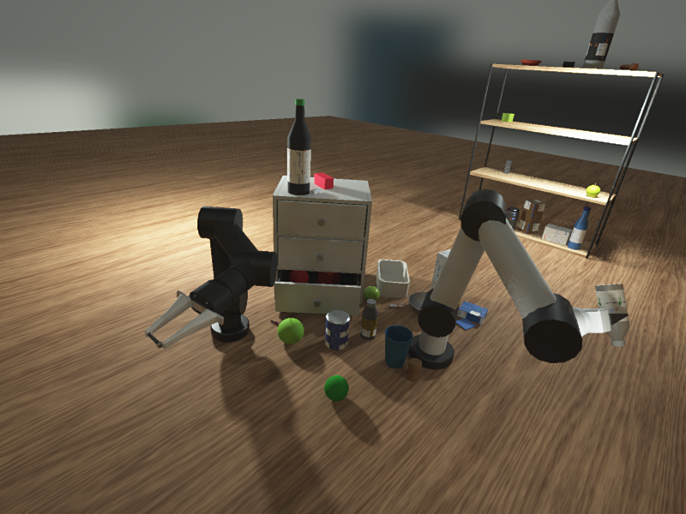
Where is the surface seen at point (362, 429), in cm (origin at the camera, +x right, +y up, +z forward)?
(4.8, -43.4, 97.3)

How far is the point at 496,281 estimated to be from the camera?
5.662 ft

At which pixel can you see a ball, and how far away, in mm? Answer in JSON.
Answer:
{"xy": [336, 388], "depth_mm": 1016}

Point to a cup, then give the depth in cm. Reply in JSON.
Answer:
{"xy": [395, 348], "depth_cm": 113.4}

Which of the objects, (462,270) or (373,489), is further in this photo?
(462,270)

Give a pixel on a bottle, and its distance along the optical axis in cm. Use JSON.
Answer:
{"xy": [299, 153], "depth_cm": 125.4}

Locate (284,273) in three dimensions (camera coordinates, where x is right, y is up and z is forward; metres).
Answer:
(-0.229, -0.065, 1.509)

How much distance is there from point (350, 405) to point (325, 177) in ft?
2.54

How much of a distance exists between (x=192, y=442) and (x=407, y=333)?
646mm

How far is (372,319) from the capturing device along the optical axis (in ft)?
4.13

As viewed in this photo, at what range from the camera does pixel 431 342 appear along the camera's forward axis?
1176 mm

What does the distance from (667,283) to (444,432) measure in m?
1.54

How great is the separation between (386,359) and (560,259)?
4.242 feet

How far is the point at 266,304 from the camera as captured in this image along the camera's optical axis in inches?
56.92

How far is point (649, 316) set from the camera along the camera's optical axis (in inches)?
60.72

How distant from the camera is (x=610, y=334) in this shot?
0.98 metres

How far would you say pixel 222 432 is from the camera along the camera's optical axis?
941 mm

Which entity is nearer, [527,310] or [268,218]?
[527,310]

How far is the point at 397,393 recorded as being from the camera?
1.09 m

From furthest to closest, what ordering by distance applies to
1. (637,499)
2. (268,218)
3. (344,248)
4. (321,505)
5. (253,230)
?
(268,218) → (253,230) → (344,248) → (637,499) → (321,505)

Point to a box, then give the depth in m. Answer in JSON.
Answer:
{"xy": [472, 312], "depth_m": 1.433}
